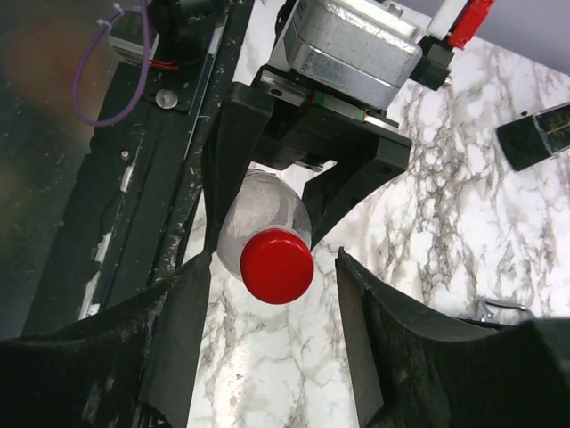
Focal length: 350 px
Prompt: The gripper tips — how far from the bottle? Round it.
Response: The gap between the jaw tips and the bottle is about 1 centimetre.

